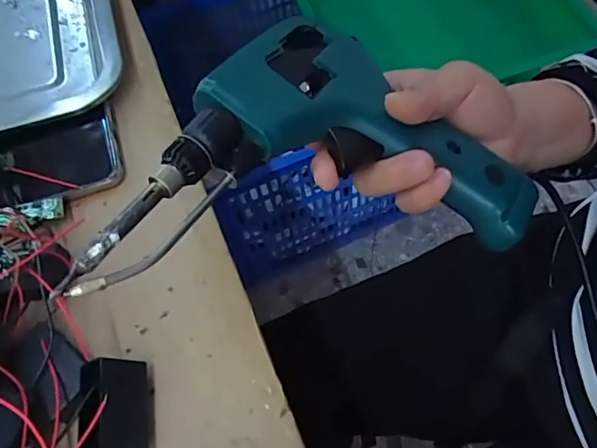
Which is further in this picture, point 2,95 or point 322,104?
point 2,95

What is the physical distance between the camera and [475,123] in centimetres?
27.1

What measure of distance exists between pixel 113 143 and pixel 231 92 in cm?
15.4

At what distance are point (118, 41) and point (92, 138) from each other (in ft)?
0.246

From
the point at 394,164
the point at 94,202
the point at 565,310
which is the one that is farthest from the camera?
the point at 565,310

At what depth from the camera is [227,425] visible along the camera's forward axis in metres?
0.267

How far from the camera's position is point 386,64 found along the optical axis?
178.8 cm

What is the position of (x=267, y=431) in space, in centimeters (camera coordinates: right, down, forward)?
(-1.6, 10.7, 26.3)

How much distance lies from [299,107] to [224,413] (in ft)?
0.538

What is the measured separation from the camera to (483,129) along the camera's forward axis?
0.274 meters

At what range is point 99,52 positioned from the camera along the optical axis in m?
0.385

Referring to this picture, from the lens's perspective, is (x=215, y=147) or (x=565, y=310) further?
(x=565, y=310)

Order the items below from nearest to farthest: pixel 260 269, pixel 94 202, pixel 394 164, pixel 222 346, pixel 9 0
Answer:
pixel 394 164
pixel 222 346
pixel 94 202
pixel 9 0
pixel 260 269

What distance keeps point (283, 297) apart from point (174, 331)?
86.2cm

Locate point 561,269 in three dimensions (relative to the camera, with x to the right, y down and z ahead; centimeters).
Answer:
(22.1, 3.8, 41.7)

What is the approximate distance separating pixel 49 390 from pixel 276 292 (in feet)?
2.916

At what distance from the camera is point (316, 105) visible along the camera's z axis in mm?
244

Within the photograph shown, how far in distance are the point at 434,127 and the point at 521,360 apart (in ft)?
0.794

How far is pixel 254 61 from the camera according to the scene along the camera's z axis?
0.242 m

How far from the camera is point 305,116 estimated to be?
0.790 feet

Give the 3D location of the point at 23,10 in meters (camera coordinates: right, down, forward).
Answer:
(-0.231, -0.180, 0.430)

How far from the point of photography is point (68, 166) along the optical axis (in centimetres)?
39.1

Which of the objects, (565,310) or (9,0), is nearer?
(565,310)
